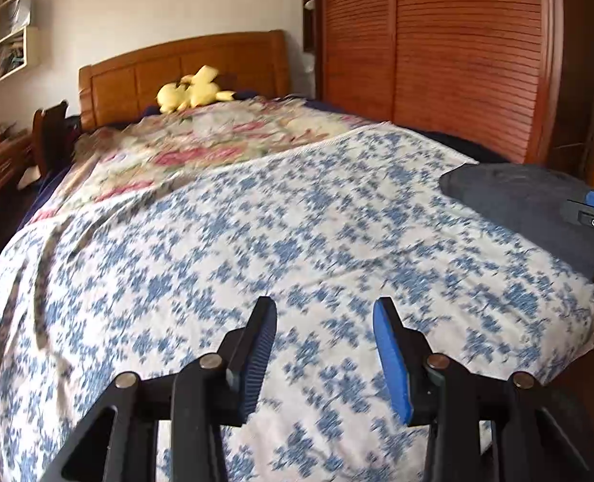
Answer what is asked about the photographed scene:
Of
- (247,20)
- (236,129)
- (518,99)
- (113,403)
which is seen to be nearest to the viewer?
(113,403)

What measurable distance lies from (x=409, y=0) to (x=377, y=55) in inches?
12.95

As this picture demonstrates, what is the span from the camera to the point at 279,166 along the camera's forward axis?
80.7cm

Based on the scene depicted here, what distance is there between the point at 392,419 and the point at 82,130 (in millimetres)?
2092

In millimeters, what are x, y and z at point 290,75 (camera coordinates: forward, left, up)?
(1896, 69, 1193)

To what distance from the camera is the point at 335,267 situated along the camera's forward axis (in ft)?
1.463

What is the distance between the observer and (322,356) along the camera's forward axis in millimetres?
309

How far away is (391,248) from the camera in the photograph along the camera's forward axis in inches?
18.70

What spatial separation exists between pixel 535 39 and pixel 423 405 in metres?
0.912

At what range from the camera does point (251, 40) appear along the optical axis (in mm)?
1638

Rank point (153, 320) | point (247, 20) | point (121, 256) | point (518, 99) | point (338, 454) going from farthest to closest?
point (247, 20), point (518, 99), point (121, 256), point (153, 320), point (338, 454)

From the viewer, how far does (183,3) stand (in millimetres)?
1363

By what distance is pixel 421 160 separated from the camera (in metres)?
0.712

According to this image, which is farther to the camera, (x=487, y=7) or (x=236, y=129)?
(x=236, y=129)

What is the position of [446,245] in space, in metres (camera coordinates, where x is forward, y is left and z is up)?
(0.463, -0.256, -0.010)

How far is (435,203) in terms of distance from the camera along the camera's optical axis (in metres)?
0.574

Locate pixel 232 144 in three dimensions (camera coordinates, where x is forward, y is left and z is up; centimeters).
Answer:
(106.8, 25.3, 36.5)

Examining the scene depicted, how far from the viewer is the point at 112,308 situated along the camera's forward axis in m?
0.393

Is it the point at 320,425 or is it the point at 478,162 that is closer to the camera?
the point at 320,425

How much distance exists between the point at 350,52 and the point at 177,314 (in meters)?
1.467

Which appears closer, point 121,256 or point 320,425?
point 320,425

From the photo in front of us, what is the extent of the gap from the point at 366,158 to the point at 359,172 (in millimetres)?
94

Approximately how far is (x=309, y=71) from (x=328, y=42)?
536 mm
